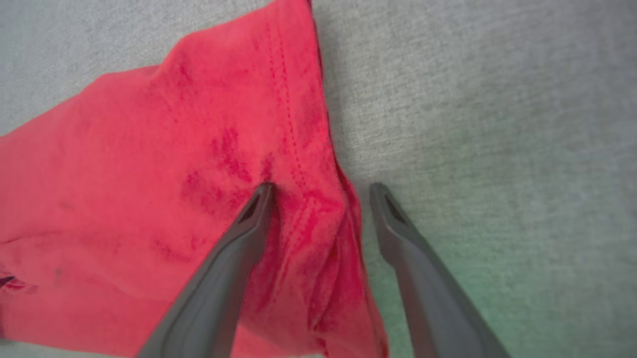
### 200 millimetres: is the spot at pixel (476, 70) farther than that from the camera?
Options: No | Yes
No

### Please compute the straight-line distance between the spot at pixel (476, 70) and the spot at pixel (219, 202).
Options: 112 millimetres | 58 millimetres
112 millimetres

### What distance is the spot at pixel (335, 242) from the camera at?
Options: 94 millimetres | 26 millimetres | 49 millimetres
94 millimetres

